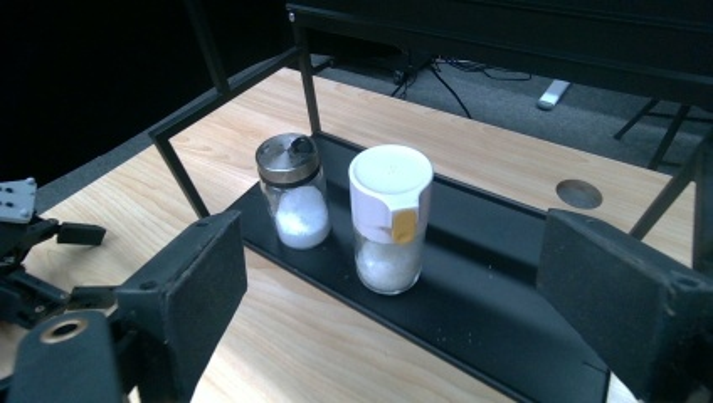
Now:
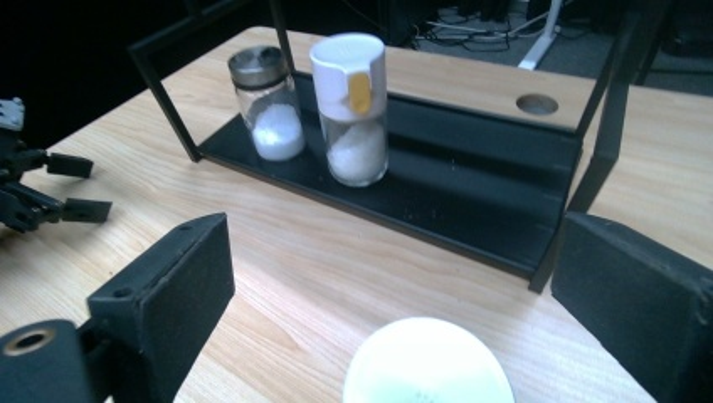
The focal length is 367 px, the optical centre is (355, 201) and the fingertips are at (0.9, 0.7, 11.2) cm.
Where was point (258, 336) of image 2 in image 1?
out of view
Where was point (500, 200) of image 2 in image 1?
[543, 326]
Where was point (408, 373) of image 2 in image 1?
out of view
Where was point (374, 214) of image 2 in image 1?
[404, 333]
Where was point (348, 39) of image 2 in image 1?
[394, 151]
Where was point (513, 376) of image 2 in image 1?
out of view
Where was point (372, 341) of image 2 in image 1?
out of view
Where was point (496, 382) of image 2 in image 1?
out of view
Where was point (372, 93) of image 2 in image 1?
[417, 223]
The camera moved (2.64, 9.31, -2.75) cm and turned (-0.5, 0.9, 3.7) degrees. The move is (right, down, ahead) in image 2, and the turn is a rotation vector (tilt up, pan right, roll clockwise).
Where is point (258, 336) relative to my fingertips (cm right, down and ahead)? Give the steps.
Same point in image 1: out of view, so can't triangulate
Estimated depth ≈ 28.2 cm
Right of the camera ≈ -7.6 cm
Down from the camera ≈ 10.5 cm
From the fingertips = (right, down, depth) - fingertips = (-7.6, 10.5, 28.2) - (0.9, 0.7, 11.2) = (-8.5, 9.8, 17.0) cm
Between the fingers? no
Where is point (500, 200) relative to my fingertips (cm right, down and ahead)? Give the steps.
Same point in image 1: (543, 326)
Lens distortion: small
With the camera's turn undone = (543, 326) rotated by (0.5, -0.9, -3.7) degrees = (543, 309)
Shift in y = 309 - 200 = 109 px
Pixels from centre = 309 - 201 = 108 px
Depth = (focal length · move down - pixels from centre · move ahead) / shift = (367 · 9.31 - 108 · (-2.75)) / 109 = (3416.77 - (-297)) / 109 = 3713.77 / 109 = 34.1 cm
Right of the camera = (x - centre x) · depth / focal length = (500 - 355) · 34.1 / 367 = 13.5 cm
Down from the camera = (y - centre y) · depth / focal length = (200 - 201) · 34.1 / 367 = -0.1 cm
From the fingertips = (right, down, depth) - fingertips = (13.5, -0.1, 34.1) - (0.9, 0.7, 11.2) = (12.6, -0.8, 22.9) cm
Between the fingers? no
